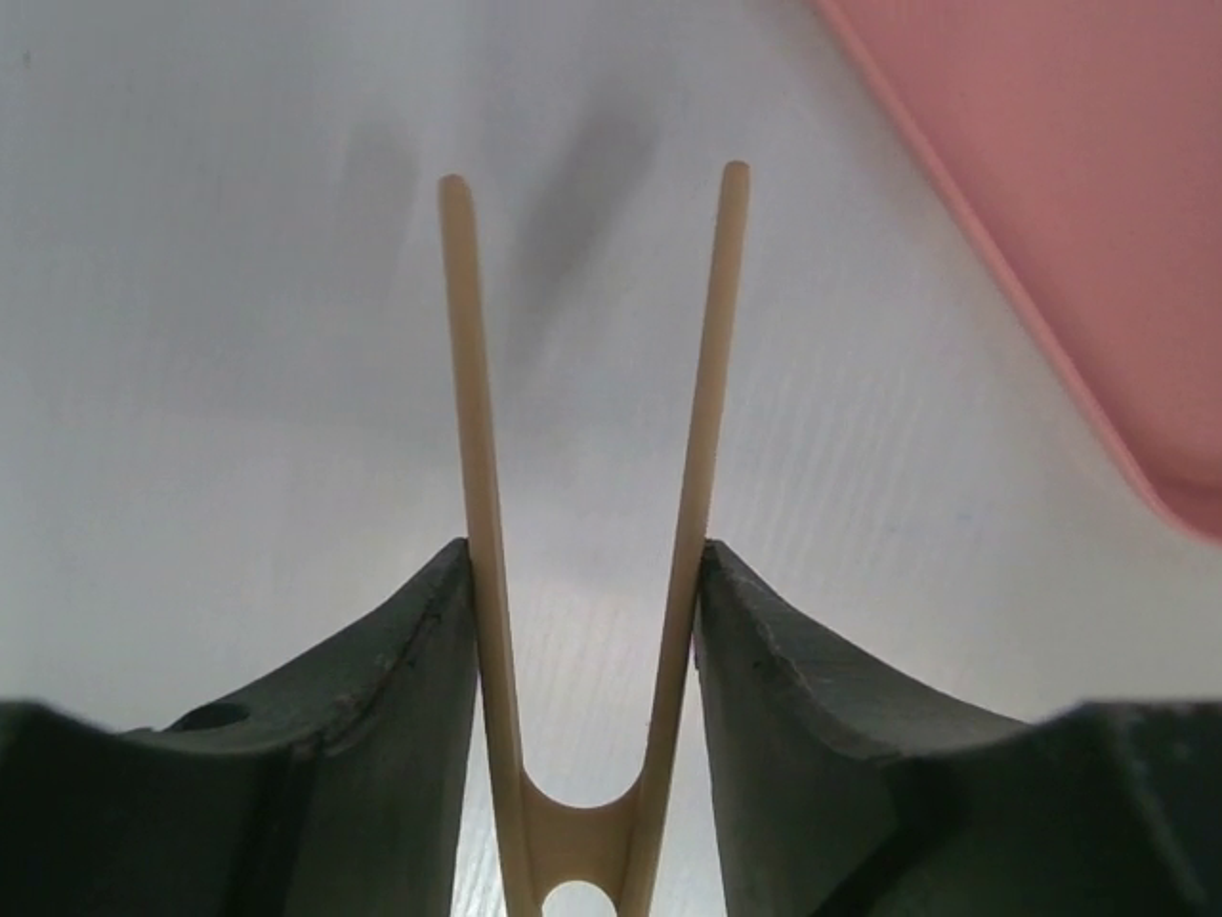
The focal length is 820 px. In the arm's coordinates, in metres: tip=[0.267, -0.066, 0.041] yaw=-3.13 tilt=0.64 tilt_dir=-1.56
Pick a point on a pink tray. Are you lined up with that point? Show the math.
Pink tray: at (1158, 230)
Spot straight below the gripper: (588, 504)
Gap right in the picture ≈ 0.115 m
Gap up in the picture ≈ 0.059 m
Picture right, in the arm's axes = (cos(yaw), sin(yaw)) = (cos(-3.13), sin(-3.13)) = (-1.000, -0.012)
Picture up, in the arm's axes = (-sin(yaw), cos(yaw)) = (0.012, -1.000)
Move = gap right × picture right + gap up × picture up = 0.115 × (-1.000, -0.012) + 0.059 × (0.012, -1.000) = (-0.114, -0.060) m
Target = tip + move = (0.267, -0.066) + (-0.114, -0.060) = (0.153, -0.126) m
Length of the move = √((-0.114)² + (-0.060)²) = 0.129 m
Lined up (within 0.02 m)? 0.129 ≥ 0.02, so no
